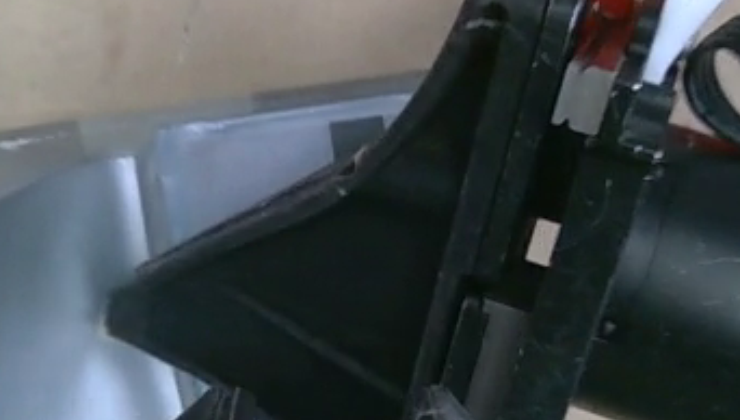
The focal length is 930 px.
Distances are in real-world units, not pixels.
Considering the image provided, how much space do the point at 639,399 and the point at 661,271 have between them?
25 millimetres

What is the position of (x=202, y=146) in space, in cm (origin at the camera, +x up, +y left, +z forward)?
(1.5, 4.1, 22.7)

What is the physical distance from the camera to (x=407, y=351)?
0.170 m

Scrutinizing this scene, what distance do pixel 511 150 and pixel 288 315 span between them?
61mm

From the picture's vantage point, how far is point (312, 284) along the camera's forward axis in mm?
178

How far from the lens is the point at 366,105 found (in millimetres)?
246

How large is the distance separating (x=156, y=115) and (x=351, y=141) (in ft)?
0.163

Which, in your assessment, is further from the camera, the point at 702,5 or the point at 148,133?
the point at 148,133

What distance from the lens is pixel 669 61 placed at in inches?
5.42

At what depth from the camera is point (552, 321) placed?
0.143 m

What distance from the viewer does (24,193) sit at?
0.210 meters

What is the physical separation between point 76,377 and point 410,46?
0.121 metres

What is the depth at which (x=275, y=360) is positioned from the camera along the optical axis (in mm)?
187

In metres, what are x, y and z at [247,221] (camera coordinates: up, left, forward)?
(-0.002, 0.024, 0.183)

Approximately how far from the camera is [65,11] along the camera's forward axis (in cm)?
21.1

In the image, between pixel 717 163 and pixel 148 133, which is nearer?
pixel 717 163

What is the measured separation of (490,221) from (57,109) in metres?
0.112

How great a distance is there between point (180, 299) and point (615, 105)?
104 millimetres

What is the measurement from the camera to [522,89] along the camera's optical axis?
5.60 inches

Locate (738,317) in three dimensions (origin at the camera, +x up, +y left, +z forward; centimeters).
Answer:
(-1.7, -5.9, 14.6)
